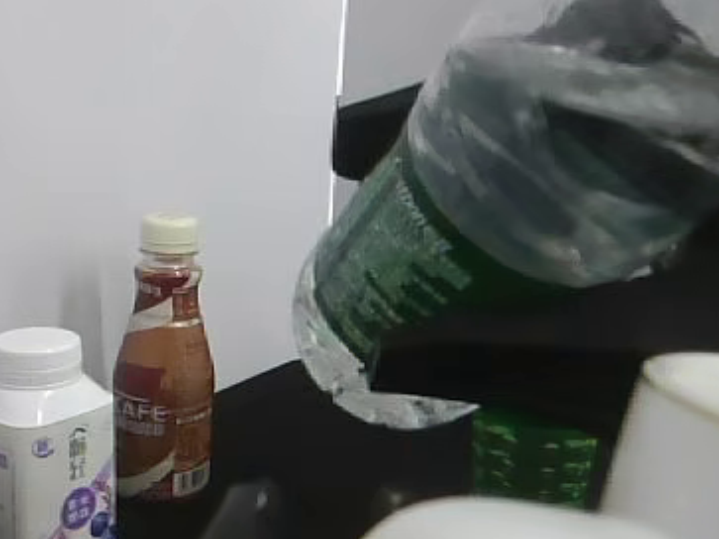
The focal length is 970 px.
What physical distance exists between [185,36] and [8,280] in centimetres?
21.1

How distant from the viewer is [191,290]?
54.7cm

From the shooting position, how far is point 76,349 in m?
0.443

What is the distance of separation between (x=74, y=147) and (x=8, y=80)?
0.201ft

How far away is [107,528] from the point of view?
45.4 centimetres

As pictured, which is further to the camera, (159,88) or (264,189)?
(264,189)

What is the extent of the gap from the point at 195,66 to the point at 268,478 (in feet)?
0.922

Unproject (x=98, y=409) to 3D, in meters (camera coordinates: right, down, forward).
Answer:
(-0.120, 0.064, 0.441)

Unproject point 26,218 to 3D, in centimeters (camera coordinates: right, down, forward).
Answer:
(-18.9, -2.9, 54.6)

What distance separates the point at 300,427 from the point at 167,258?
0.198m

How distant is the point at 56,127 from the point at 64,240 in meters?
0.067

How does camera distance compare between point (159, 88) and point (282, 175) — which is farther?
point (282, 175)

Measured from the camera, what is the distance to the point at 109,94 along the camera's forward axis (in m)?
0.592

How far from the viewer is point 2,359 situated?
425 mm

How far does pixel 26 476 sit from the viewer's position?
412 millimetres

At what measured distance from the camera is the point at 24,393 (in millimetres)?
423

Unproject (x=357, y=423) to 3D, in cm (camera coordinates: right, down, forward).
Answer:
(-0.1, 11.1, 69.8)

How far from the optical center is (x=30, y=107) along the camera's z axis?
0.539 meters

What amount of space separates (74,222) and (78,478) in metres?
0.196

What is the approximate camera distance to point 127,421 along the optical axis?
533 millimetres
